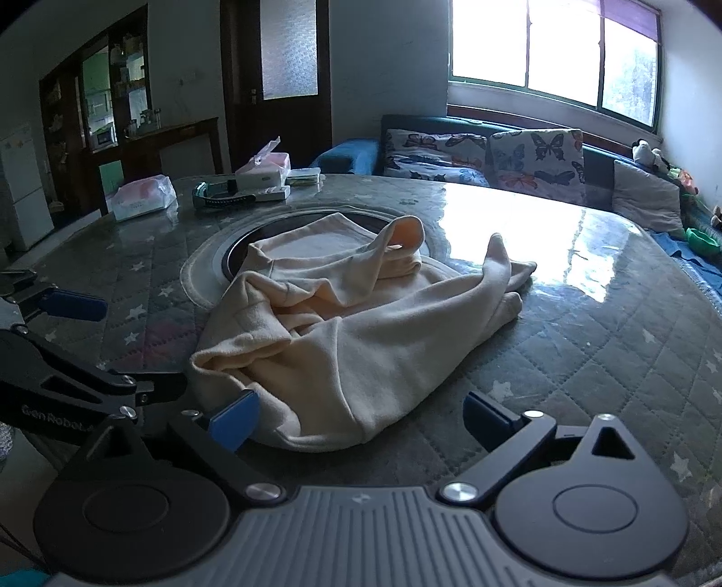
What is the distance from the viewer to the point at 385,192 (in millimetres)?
587

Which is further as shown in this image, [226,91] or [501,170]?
[226,91]

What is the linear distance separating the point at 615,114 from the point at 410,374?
10.888ft

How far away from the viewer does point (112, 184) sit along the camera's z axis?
272.7cm

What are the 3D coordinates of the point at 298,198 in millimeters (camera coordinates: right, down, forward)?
(-113, -205, 564)

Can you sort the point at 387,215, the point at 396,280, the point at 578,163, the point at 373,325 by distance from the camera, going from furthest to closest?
1. the point at 578,163
2. the point at 387,215
3. the point at 396,280
4. the point at 373,325

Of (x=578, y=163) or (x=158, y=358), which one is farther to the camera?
(x=578, y=163)

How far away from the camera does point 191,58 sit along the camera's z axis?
5.996 ft

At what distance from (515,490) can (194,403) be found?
0.719ft

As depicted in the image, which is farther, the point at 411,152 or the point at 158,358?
the point at 411,152

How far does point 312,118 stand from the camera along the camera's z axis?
7.277ft

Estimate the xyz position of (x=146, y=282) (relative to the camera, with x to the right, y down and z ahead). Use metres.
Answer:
(-0.262, -0.038, 0.347)

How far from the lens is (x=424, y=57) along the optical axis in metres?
1.68

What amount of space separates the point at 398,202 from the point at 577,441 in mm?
509

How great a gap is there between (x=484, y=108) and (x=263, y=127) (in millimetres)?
1789

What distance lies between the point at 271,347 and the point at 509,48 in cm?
310.4

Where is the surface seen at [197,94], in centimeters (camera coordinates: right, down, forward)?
(-131.6, -175.7, 201.5)

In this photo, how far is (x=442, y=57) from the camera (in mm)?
1657

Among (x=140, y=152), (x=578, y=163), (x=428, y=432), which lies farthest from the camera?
(x=140, y=152)

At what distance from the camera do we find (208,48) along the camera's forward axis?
69.96 inches

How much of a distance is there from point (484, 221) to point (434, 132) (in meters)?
1.71

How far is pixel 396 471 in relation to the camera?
0.18 m

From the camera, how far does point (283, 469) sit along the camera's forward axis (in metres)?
0.18
